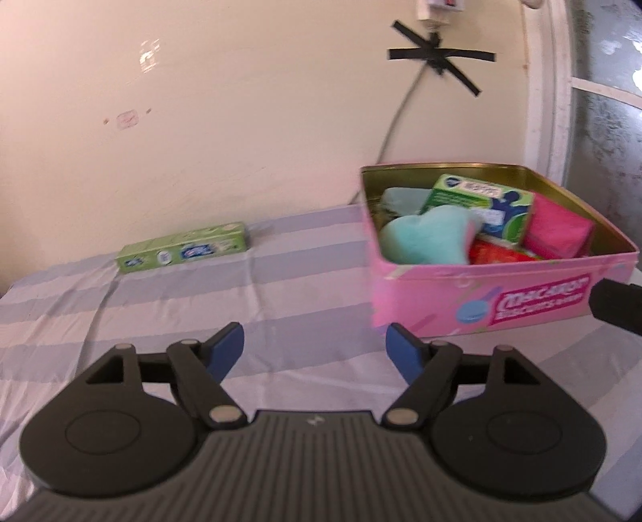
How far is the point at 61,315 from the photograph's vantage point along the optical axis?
30.5cm

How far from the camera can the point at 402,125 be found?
447 millimetres

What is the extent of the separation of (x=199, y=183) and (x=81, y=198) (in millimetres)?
225

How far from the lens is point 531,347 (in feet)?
0.660

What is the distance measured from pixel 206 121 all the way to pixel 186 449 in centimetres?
44.0

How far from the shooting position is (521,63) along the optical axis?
1.318 feet

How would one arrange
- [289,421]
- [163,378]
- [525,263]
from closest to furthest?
[289,421] < [163,378] < [525,263]

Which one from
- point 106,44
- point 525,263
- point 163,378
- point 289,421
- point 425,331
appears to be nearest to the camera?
point 289,421

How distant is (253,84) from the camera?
1.236 feet

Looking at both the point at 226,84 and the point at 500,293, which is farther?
the point at 226,84

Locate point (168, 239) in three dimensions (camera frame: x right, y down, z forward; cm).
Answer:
(-21.0, -3.0, 39.9)

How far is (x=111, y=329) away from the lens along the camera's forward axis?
11.03 inches

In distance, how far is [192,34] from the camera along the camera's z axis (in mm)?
315

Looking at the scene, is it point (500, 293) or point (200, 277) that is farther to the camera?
point (200, 277)

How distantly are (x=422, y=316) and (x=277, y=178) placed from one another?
0.324 m

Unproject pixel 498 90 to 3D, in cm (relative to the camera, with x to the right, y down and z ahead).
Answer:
(35.8, -32.6, 43.1)

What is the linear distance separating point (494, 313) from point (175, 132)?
46.1 centimetres

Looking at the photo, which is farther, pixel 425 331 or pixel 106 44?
pixel 106 44

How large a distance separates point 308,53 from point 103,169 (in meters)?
0.367

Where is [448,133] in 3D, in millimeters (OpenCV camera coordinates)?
(241, -225, 466)

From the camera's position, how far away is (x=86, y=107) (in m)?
0.325

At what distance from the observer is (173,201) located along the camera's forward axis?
44.1cm

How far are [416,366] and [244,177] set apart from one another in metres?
0.408
